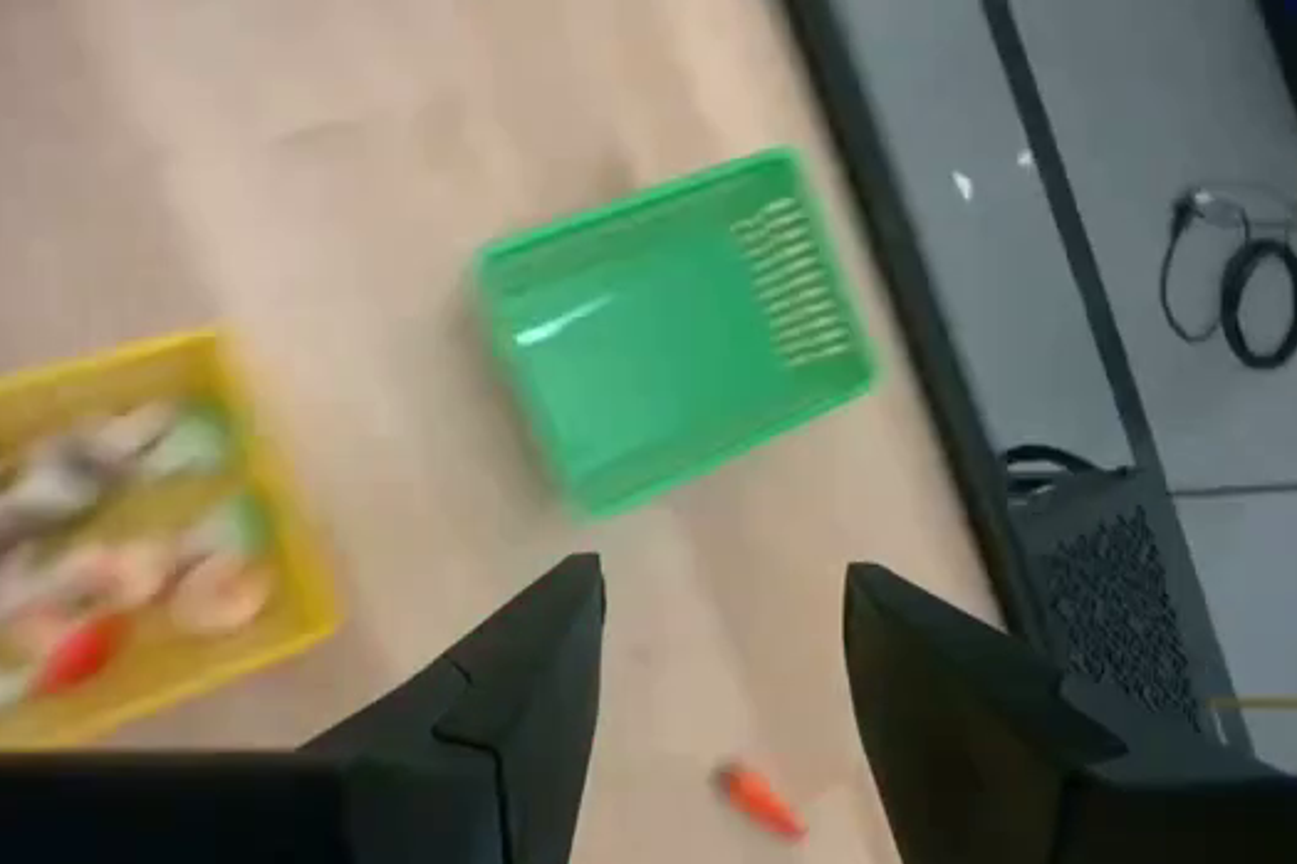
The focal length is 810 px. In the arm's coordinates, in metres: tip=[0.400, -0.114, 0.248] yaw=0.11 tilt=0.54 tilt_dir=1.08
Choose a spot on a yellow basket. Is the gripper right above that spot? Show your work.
Yellow basket: pixel (16, 409)
Going straight down, the gripper lands at: (494, 539)
Offset right in the image ≈ -0.159 m
Offset up in the image ≈ 0.045 m
Image right, in the arm's axes = (cos(yaw), sin(yaw)) = (cos(0.11), sin(0.11)) = (0.994, 0.110)
Image up, in the arm's axes = (-sin(yaw), cos(yaw)) = (-0.110, 0.994)
Move = offset right × image right + offset up × image up = -0.159 × (0.994, 0.110) + 0.045 × (-0.110, 0.994) = (-0.163, 0.027) m
Target = tip + move = (0.400, -0.114) + (-0.163, 0.027) = (0.237, -0.087) m
Distance to move = √((-0.163)² + 0.027²) = 0.165 m
Lined up (within 0.02 m)? 0.165 ≥ 0.02, so no
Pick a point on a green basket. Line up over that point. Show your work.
Green basket: pixel (669, 308)
Going straight down, the gripper lands at: (494, 539)
Offset right in the image ≈ 0.079 m
Offset up in the image ≈ 0.108 m
Image right, in the arm's axes = (cos(yaw), sin(yaw)) = (cos(0.11), sin(0.11)) = (0.994, 0.110)
Image up, in the arm's axes = (-sin(yaw), cos(yaw)) = (-0.110, 0.994)
Move = offset right × image right + offset up × image up = 0.079 × (0.994, 0.110) + 0.108 × (-0.110, 0.994) = (0.067, 0.116) m
Target = tip + move = (0.400, -0.114) + (0.067, 0.116) = (0.467, 0.002) m
Distance to move = √(0.067² + 0.116²) = 0.134 m
Lined up before moving (within 0.02 m)? 0.134 ≥ 0.02, so no
